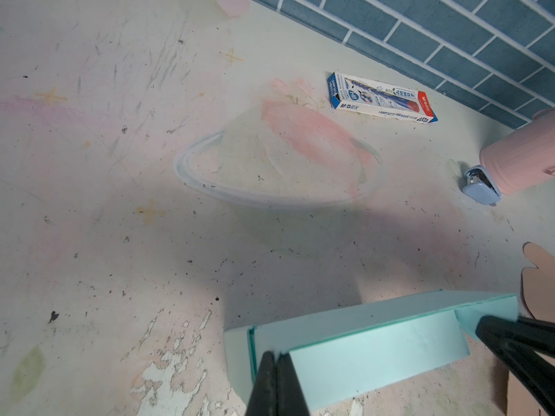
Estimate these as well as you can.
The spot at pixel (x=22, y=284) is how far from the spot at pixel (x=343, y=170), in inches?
13.1
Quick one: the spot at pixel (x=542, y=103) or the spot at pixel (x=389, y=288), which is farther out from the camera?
spot at pixel (x=542, y=103)
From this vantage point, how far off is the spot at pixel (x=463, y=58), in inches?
17.8
